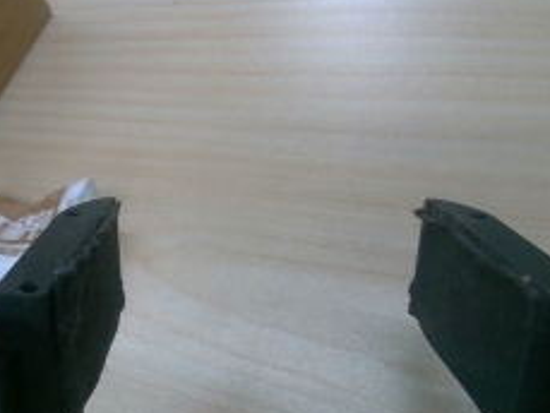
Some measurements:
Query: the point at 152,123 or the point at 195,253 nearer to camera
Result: point at 195,253
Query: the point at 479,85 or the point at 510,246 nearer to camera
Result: point at 510,246
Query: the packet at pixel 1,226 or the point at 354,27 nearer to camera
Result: packet at pixel 1,226
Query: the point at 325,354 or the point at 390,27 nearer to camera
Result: point at 325,354
